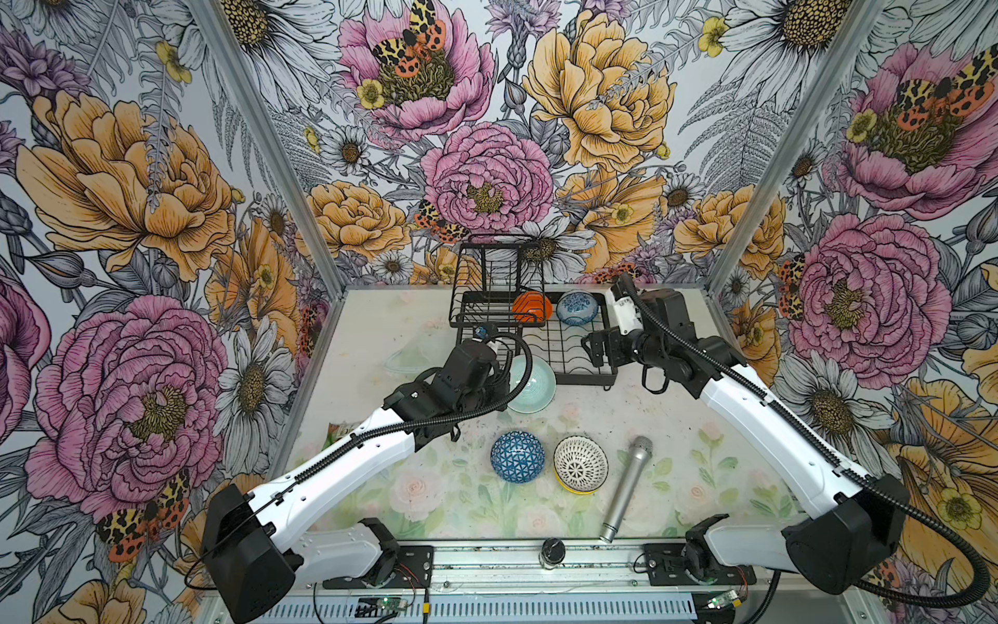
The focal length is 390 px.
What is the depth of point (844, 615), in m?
0.724
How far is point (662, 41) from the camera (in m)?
0.784
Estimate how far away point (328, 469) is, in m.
0.452
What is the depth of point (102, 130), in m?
0.550
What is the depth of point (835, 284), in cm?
82.0
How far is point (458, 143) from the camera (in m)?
0.937
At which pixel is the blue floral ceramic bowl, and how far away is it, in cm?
(578, 308), 115.4 cm
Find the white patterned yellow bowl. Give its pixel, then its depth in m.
(580, 464), 0.851 m
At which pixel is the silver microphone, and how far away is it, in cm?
(641, 447), 86.3 cm
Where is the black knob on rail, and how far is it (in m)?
(553, 550), 0.686 m
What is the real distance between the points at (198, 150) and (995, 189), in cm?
126.4
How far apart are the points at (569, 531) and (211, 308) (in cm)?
82.4
